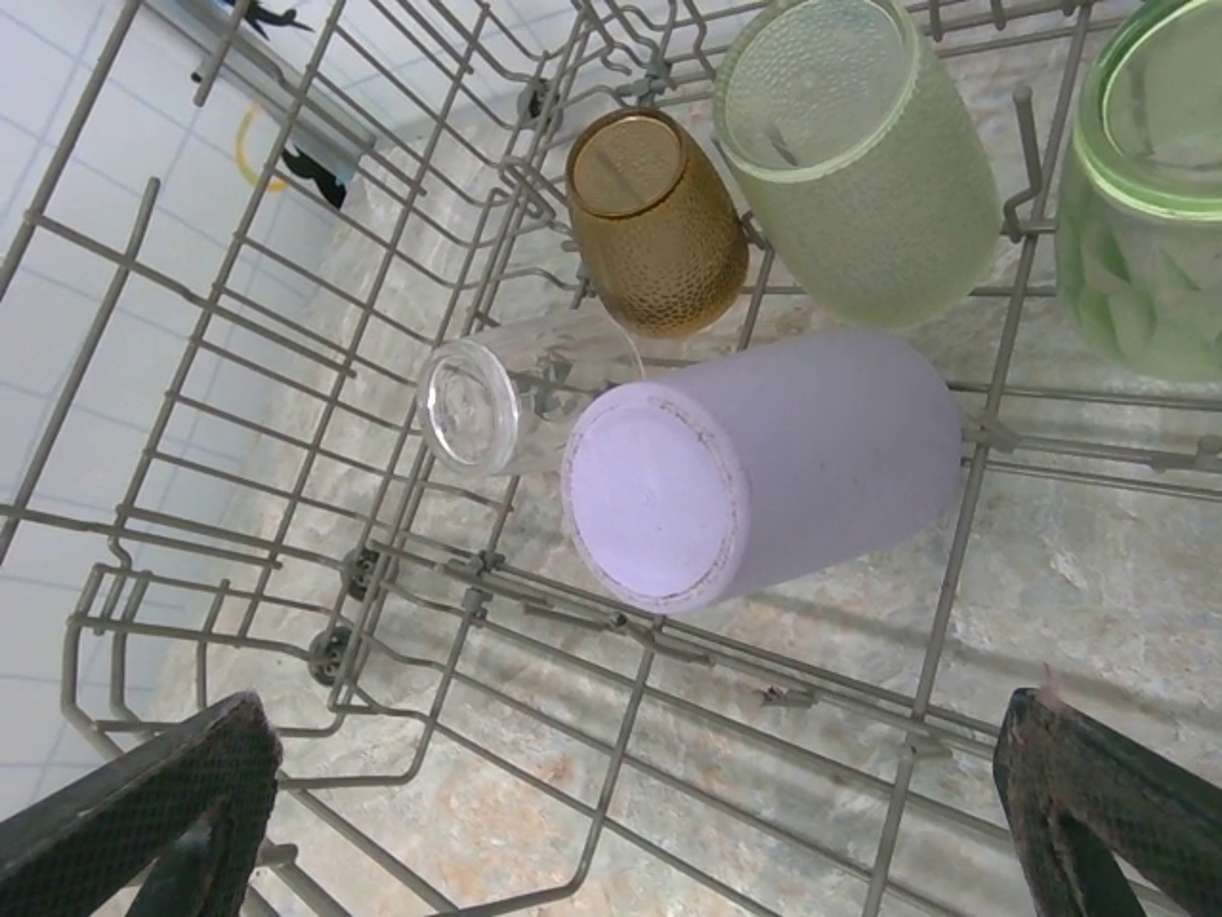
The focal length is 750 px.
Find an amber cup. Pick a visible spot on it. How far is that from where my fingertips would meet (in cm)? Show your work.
Where the fingertips would meet: at (634, 732), depth ≈ 9.5 cm
Amber cup: at (659, 237), depth ≈ 28.6 cm
Forward = object depth - fingertip depth = 28.6 - 9.5 = 19.1 cm
Right of the fingertips ≈ 1.4 cm
Down from the fingertips ≈ -12.0 cm
Total distance = sqrt(forward^2 + right^2 + down^2) = sqrt(19.1^2 + 1.4^2 + (-12.0)^2) = 22.6 cm
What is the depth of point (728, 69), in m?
0.221
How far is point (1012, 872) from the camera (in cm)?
24.8
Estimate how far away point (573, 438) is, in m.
0.207
